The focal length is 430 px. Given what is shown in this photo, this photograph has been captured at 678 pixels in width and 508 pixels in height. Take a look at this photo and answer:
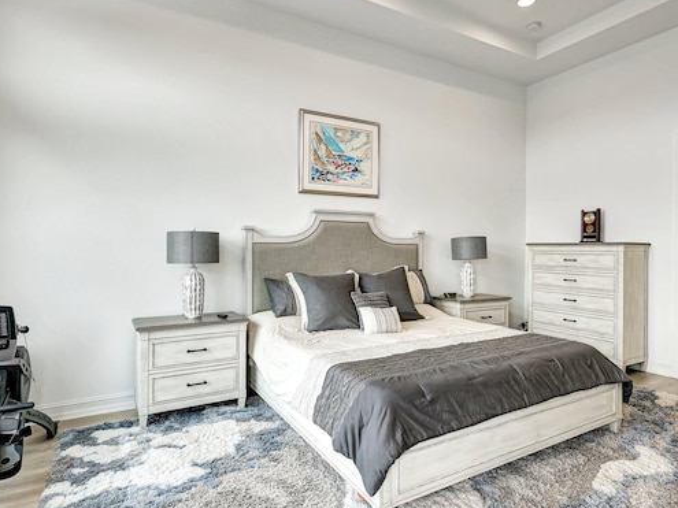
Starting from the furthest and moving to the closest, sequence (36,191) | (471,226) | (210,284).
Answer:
(471,226), (210,284), (36,191)

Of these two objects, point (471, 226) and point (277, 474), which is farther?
point (471, 226)

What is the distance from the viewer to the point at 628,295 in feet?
12.8

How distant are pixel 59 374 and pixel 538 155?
533cm

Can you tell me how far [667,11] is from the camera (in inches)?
143

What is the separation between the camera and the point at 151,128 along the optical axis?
3.31 meters

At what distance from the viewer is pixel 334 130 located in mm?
4018

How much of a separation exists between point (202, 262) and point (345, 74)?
228 cm

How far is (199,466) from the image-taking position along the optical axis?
2331 mm

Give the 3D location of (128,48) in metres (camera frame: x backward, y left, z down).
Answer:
(-3.25, 1.57, -1.53)

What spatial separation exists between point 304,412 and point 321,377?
23cm

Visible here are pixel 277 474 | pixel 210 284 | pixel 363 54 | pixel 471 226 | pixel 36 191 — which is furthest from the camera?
pixel 471 226

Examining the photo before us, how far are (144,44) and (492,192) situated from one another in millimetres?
3851

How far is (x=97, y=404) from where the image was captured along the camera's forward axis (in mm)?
3134

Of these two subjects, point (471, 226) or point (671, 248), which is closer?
point (671, 248)

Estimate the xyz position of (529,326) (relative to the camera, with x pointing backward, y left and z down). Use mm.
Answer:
(-4676, -2107, 804)

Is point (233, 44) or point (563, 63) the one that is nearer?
point (233, 44)

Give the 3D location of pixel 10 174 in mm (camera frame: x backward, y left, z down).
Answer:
(-2915, 2182, -527)

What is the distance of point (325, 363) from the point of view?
7.66 ft

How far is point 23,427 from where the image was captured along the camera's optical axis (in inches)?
83.5

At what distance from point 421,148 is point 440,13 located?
1262mm

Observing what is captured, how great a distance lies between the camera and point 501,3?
12.6ft

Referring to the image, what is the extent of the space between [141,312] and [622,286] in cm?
413
